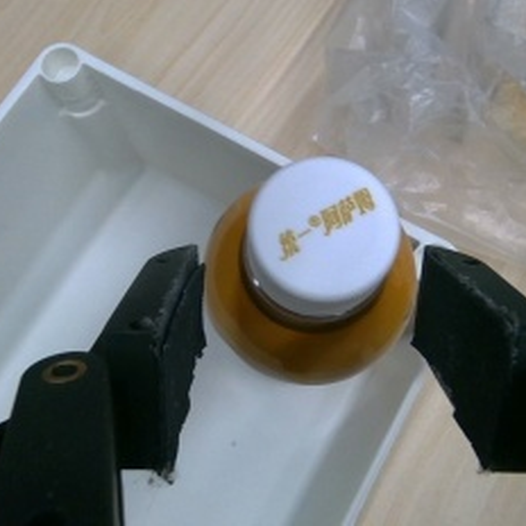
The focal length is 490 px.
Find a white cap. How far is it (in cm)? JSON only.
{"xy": [323, 243], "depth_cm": 7.9}
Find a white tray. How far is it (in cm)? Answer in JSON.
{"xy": [96, 180], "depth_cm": 27.2}
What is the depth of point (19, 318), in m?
0.257
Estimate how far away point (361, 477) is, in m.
0.213
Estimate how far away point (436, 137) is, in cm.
27.3
